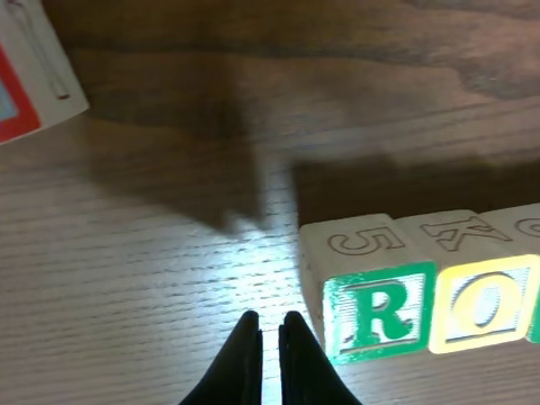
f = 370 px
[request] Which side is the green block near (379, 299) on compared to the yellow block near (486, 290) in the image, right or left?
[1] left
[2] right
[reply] [1]
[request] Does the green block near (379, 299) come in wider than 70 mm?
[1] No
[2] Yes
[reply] [1]
